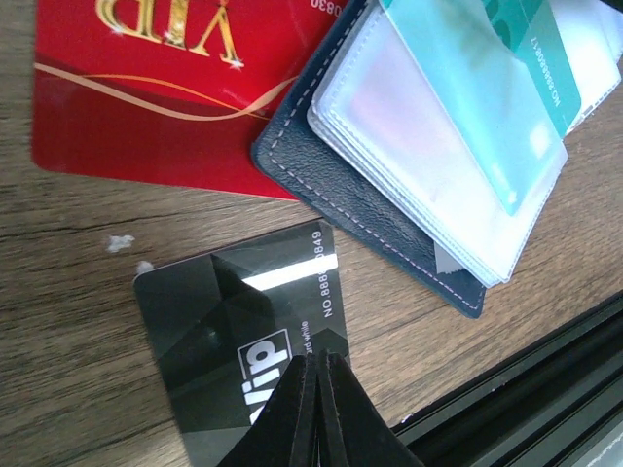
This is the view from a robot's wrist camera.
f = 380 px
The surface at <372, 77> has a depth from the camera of 89 millimetres.
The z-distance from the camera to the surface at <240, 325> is 101 millimetres.
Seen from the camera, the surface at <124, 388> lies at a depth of 90 millimetres.
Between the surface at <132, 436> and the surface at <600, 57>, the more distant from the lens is the surface at <600, 57>.
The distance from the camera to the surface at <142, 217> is 84 millimetres.
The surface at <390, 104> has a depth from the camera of 93 millimetres.
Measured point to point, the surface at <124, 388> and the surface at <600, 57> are 185 millimetres apart.
